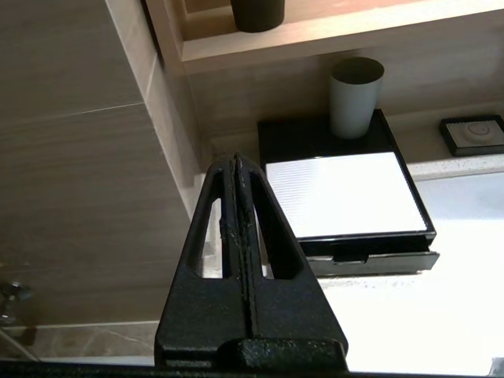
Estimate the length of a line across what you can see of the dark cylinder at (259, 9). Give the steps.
Actual size ≈ 6.2 cm
Edge pixels: (232, 9), (284, 9)
Apparent size = 284 - 232 = 52 px
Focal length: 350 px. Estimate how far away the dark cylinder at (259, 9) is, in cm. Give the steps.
Depth = focal length · actual size / apparent size = 350 · 6.2 / 52 = 41.7 cm
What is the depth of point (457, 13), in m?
0.38
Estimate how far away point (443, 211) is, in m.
0.64
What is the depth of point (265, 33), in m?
0.42
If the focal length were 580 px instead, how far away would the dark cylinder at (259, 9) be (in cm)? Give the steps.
Depth = focal length · actual size / apparent size = 580 · 6.2 / 52 = 69.2 cm
